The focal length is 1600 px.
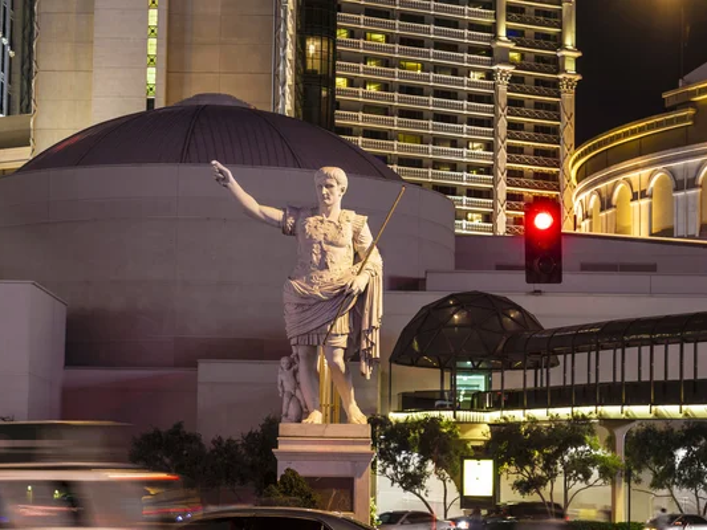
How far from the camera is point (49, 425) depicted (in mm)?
16284

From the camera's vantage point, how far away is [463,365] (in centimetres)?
7111

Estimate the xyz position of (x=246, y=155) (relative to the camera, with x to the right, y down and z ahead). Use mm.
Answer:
(-5114, -5208, 76142)

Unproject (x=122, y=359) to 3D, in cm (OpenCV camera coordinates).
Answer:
(-1045, 430, 7240)

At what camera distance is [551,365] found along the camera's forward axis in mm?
65580

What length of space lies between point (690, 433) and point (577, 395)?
21.0ft

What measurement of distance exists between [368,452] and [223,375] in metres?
34.0

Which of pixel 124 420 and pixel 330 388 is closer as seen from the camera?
pixel 330 388

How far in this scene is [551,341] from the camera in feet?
195

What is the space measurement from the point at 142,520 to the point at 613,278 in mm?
62027

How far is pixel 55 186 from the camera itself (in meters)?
73.9

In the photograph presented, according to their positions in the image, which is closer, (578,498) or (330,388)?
(330,388)

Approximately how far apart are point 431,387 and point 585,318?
297 inches

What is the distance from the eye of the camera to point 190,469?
61.6 metres

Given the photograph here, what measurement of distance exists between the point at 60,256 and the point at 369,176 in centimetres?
1492

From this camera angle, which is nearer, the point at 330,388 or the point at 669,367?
the point at 330,388

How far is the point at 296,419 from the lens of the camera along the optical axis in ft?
107

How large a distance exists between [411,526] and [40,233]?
113 ft

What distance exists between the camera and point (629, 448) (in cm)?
5541

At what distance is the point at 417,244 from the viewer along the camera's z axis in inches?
3050

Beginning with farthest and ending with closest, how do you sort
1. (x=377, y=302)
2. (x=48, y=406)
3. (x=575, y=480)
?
(x=48, y=406) → (x=575, y=480) → (x=377, y=302)

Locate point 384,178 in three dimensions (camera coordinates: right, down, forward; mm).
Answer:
(1490, -4244, 78205)

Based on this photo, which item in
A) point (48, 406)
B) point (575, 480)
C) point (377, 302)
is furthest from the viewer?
point (48, 406)
